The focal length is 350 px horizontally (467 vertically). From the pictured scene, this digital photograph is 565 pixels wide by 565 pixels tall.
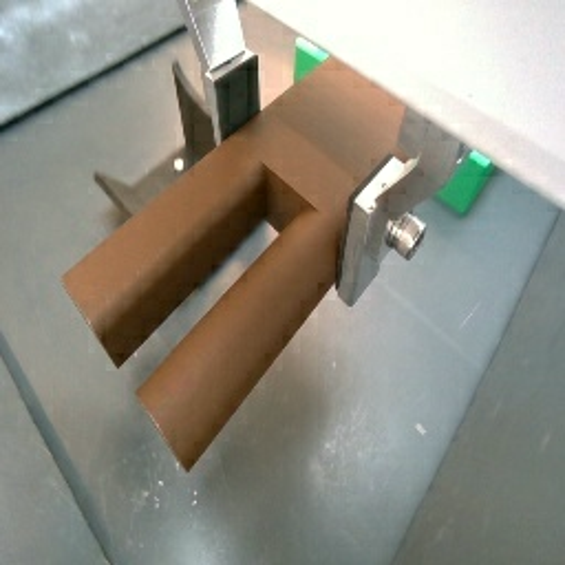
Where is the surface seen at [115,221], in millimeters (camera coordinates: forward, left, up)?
(331, 155, 44)

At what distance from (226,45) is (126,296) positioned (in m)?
0.084

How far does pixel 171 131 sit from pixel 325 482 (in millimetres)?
322

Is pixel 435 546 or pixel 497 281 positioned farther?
pixel 497 281

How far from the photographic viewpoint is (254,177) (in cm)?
14.2

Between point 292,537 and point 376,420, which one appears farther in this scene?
point 376,420

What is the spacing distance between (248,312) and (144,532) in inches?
6.52

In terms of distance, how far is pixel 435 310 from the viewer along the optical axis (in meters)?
0.291

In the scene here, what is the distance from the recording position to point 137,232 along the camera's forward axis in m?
0.127

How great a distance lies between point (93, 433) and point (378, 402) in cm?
20.5

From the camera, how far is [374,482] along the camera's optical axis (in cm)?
22.9

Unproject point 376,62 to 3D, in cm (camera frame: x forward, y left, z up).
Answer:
(7.4, -2.2, 3.6)

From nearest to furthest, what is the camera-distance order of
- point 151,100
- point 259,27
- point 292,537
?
point 292,537, point 151,100, point 259,27

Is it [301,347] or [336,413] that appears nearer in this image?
[336,413]

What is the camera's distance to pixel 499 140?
0.061m

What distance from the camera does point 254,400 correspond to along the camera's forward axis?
9.99 inches

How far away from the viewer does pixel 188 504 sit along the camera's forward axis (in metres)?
0.222

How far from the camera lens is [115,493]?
8.81 inches

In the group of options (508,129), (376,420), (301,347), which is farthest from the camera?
(301,347)

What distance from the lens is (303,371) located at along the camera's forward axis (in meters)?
0.264

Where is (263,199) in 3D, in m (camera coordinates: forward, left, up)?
(0.149, 0.005, 0.027)

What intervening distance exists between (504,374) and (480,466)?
2.52 inches

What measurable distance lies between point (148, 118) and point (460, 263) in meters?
0.357
